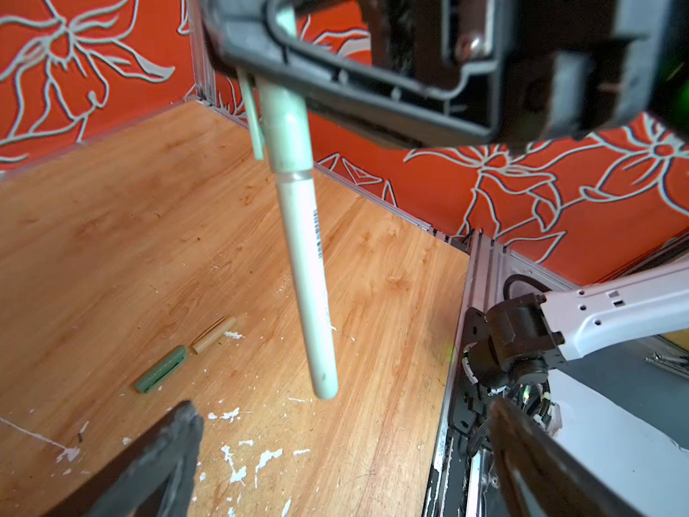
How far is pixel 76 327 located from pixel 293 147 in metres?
0.405

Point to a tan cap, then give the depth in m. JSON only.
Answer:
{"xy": [213, 336], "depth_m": 0.365}

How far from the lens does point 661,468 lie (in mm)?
443

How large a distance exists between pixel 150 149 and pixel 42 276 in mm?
279

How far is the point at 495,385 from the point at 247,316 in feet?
1.183

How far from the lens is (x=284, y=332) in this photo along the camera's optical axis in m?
0.405

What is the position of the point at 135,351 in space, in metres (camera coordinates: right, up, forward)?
(-0.247, -0.103, 0.340)

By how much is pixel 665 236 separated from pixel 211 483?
0.782 m

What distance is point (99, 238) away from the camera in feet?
1.332

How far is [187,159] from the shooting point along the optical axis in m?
0.546

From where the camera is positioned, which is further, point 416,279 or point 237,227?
point 416,279

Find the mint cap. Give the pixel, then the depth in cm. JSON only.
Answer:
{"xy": [284, 130], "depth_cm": 8.3}

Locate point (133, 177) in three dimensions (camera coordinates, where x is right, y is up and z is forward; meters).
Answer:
(-0.362, 0.130, 0.485)

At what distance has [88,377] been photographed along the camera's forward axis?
1.029 feet

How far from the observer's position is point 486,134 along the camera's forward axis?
0.095 meters

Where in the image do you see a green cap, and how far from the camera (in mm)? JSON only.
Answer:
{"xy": [162, 369], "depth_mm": 331}

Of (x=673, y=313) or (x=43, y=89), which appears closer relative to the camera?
(x=673, y=313)

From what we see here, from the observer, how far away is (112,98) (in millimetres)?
537

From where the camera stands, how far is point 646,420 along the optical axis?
0.487 m

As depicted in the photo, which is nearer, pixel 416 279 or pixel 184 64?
pixel 416 279
